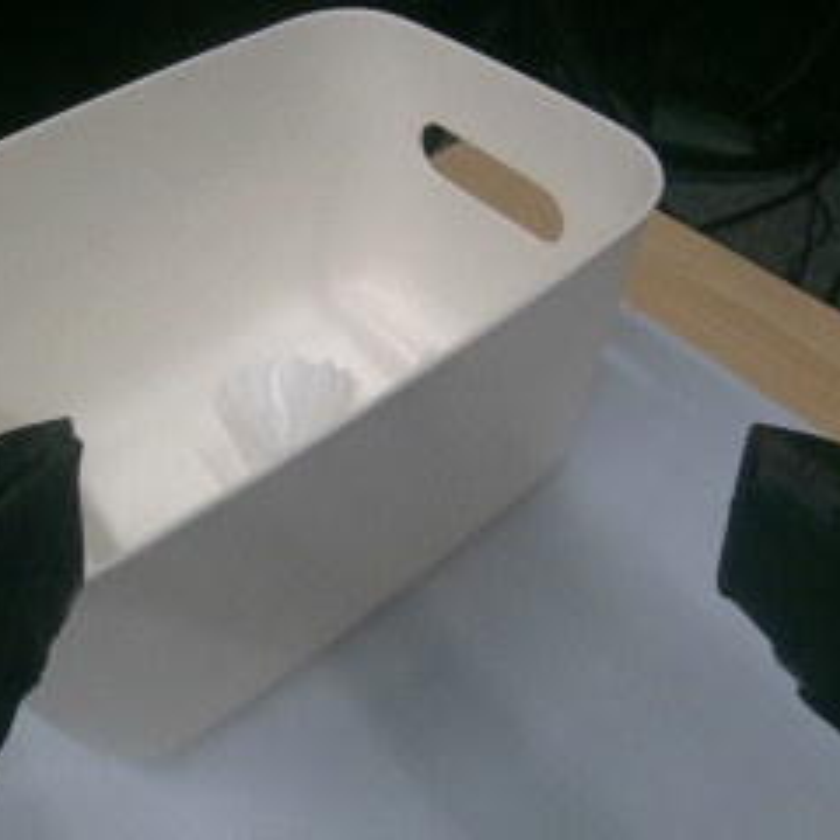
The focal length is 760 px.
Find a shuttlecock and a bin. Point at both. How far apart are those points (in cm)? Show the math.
Shuttlecock: at (285, 400), depth ≈ 36.5 cm
Bin: at (407, 460), depth ≈ 22.4 cm
Difference in the image plane ≈ 4.8 cm
Depth difference = 36.5 - 22.4 = 14.1 cm
Distance = √(difference in the image plane² + depth difference²) = √(4.8² + 14.1²) = 14.9 cm
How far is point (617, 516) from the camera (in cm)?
32.5
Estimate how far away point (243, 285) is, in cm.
38.9
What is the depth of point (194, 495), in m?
0.352
